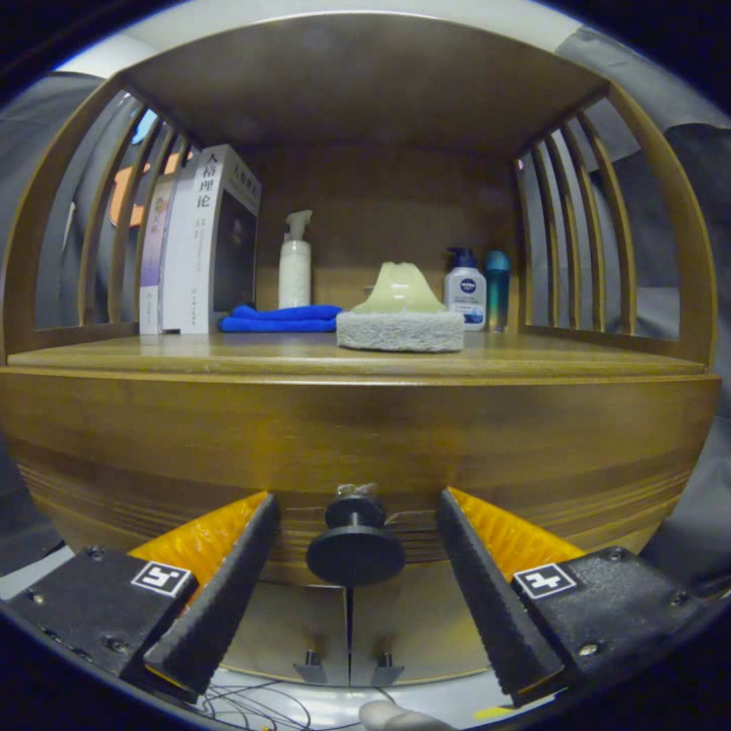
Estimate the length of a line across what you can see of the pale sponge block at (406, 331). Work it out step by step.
True size ~ 6.9 cm
Opposite edges: (336, 331), (463, 331)
Size in the image = 463 - 336 = 127 px
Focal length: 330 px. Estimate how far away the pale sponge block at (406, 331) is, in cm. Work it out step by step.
Distance = focal length * true size / size in the image = 330 * 6.9 / 127 = 17.9 cm
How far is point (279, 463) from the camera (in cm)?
13.9
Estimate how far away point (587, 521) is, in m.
0.154
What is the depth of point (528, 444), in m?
0.141
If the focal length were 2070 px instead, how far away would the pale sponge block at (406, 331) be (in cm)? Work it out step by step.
Distance = focal length * true size / size in the image = 2070 * 6.9 / 127 = 112.5 cm
